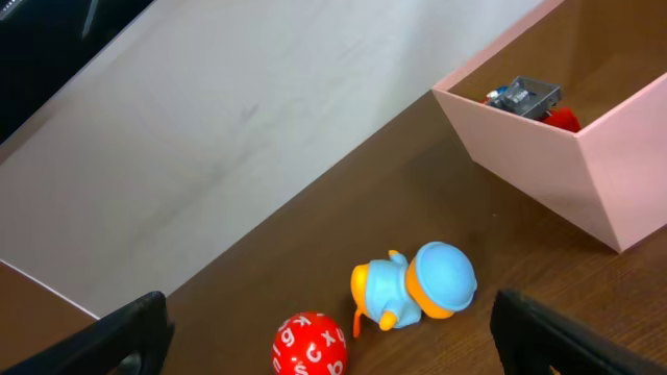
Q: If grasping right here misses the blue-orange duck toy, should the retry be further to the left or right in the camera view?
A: Right.
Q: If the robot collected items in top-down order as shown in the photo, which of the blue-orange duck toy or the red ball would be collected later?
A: The red ball.
